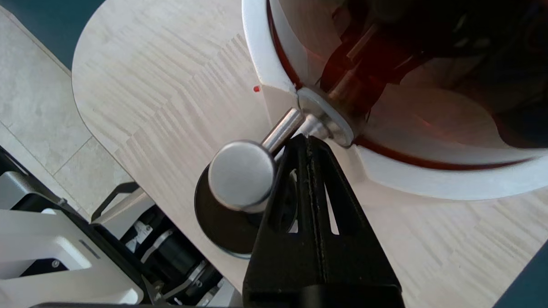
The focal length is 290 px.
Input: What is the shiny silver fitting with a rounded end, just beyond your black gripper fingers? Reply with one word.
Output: Tap
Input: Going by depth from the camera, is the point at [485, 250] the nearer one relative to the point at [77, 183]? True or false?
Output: true
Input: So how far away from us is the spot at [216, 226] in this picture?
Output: I'd say 0.204 m.
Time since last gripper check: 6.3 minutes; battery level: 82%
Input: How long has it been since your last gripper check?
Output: 6.3 minutes
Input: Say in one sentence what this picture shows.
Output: My black gripper is close to a metal tap on a large, shiny container that looks dark red, above a pale wood-look table with some white and black equipment at the lower left.
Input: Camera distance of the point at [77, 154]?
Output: It's about 1.232 m away.
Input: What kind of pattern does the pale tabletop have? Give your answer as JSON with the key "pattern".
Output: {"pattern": "wood grain"}
